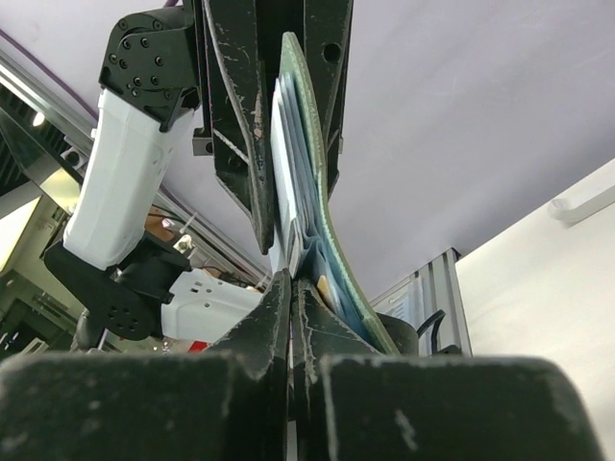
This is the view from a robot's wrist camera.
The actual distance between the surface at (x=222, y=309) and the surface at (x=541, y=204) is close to 50.2 centimetres.
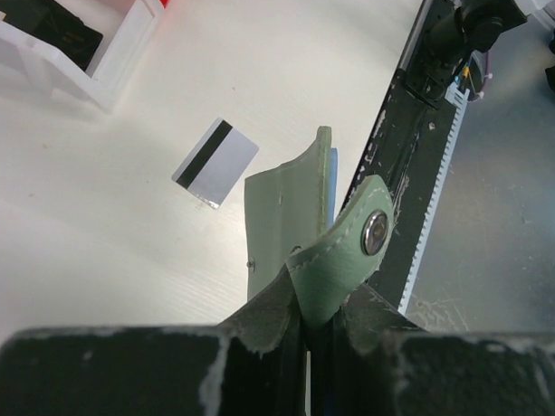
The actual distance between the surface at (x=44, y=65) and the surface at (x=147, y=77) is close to 10.1 centimetres.
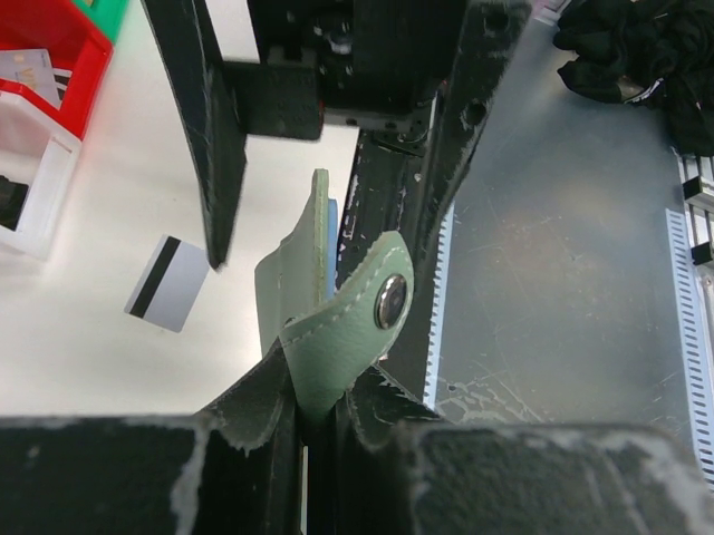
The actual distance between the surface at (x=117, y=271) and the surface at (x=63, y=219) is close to 7.2 centimetres.
